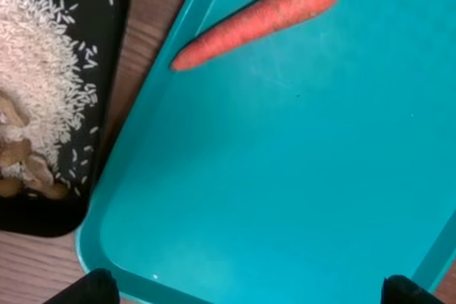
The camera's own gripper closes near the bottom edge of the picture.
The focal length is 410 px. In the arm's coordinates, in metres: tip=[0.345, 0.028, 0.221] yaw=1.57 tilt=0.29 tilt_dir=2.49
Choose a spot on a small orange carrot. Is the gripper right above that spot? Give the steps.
Small orange carrot: at (256, 19)
Going straight down, the gripper lands at: (197, 123)
Offset right in the picture ≈ 0.040 m
Offset up in the picture ≈ 0.074 m
Picture right, in the arm's axes = (cos(yaw), sin(yaw)) = (cos(1.57), sin(1.57)) = (0.001, 1.000)
Picture up, in the arm's axes = (-sin(yaw), cos(yaw)) = (-1.000, 0.001)
Move = offset right · picture right + offset up · picture up = 0.040 · (0.001, 1.000) + 0.074 · (-1.000, 0.001) = (-0.074, 0.040) m
New position = tip + move = (0.345, 0.028) + (-0.074, 0.040) = (0.271, 0.068) m
Distance to move = √((-0.074)² + 0.040²) = 0.084 m
Lined up (within 0.02 m)? 0.084 ≥ 0.02, so no
